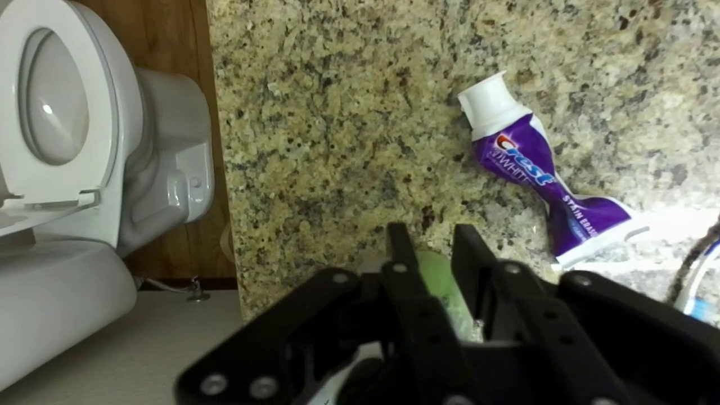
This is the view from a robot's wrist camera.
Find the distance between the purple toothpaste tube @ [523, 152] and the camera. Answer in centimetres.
24 cm.

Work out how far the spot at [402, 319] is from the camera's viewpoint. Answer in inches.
4 in.

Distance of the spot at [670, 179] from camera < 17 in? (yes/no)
Yes.

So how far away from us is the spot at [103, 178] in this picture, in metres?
0.88 m.

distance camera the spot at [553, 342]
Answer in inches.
3 in.

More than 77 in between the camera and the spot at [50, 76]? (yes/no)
No.

